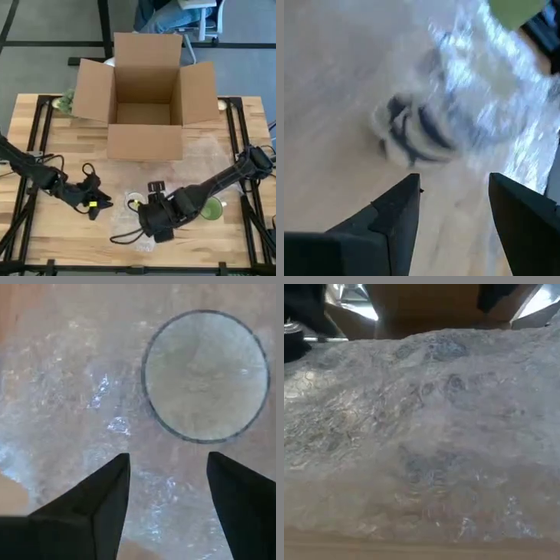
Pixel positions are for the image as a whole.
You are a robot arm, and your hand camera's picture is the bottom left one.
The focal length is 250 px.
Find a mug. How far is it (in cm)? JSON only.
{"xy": [205, 376], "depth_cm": 27.0}
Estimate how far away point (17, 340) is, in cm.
23.3
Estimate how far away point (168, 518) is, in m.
0.261
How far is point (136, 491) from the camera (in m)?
0.255
